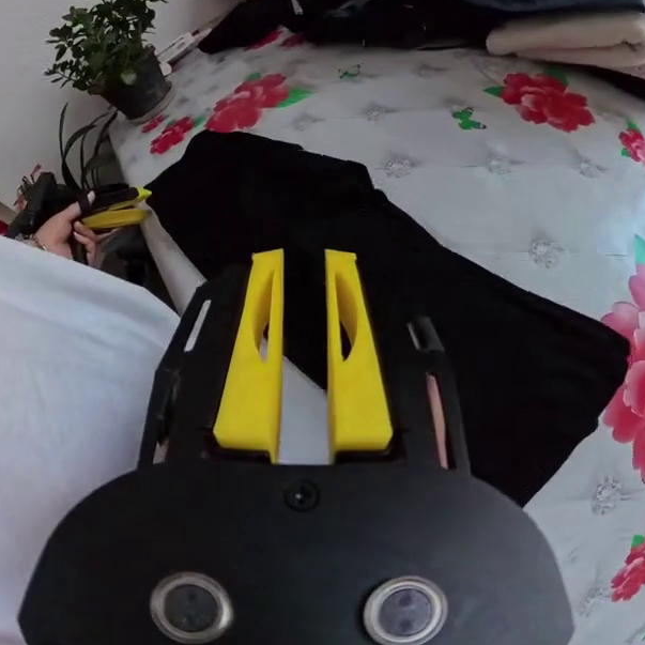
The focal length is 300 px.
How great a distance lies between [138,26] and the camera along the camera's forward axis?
1.378ft

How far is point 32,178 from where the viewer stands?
2.235 feet

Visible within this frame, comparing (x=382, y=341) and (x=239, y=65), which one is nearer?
(x=382, y=341)

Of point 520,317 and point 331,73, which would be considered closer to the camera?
point 520,317

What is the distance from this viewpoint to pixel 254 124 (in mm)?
454

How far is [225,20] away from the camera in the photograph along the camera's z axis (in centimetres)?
58.6

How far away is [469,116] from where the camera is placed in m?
0.321

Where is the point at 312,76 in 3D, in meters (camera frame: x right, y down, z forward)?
(-0.008, -0.470, 0.450)

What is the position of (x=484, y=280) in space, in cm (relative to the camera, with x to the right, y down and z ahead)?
(15.1, -3.3, 25.7)

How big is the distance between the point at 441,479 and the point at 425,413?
0.061 ft

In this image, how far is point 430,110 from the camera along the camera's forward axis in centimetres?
34.3

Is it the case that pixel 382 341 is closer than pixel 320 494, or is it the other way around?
pixel 320 494

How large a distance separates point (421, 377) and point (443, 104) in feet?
1.450

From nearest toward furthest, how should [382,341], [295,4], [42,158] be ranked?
1. [382,341]
2. [295,4]
3. [42,158]

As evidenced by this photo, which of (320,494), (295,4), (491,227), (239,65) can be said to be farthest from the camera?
(239,65)

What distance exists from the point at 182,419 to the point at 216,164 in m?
0.470

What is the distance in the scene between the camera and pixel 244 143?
0.409 meters

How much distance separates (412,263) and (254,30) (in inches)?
34.21

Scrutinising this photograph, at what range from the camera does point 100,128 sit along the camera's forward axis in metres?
0.820

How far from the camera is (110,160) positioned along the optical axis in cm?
72.0

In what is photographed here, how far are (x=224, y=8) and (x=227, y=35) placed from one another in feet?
1.481

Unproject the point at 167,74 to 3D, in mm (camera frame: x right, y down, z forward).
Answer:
(-578, -914, 766)

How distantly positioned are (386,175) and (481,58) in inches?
12.97
